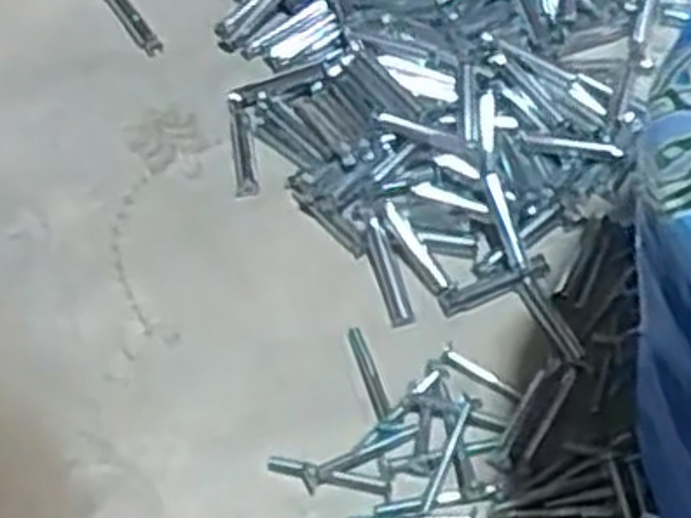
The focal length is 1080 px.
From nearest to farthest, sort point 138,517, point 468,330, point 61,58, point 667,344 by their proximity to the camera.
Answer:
point 667,344, point 138,517, point 468,330, point 61,58

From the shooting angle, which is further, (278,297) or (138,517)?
(278,297)

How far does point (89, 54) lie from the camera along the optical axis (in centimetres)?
59.1

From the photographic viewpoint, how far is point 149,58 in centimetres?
59.0

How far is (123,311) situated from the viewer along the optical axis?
51.8 cm

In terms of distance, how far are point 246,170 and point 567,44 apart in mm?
193

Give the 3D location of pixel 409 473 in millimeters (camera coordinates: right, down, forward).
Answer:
(28, 93, 478)

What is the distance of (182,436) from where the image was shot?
0.483m

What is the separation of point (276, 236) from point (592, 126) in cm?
17.6

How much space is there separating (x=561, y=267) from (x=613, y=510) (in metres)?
0.123

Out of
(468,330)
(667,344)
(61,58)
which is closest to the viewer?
(667,344)

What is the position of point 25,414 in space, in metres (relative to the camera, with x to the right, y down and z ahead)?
(-0.143, 0.069, 0.486)

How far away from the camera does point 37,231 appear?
536mm

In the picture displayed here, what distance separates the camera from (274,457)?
0.481 metres

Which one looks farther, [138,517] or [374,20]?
[374,20]

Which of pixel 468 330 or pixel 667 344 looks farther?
pixel 468 330

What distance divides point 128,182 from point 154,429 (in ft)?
0.444

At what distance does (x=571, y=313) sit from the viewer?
0.521 meters

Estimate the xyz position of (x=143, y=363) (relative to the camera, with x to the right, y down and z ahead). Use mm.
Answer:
(-93, 48, 504)

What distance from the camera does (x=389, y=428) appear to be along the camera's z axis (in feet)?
1.591

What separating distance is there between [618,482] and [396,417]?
0.099 m

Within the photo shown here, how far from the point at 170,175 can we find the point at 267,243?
0.066 metres

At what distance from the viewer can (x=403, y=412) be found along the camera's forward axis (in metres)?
0.488
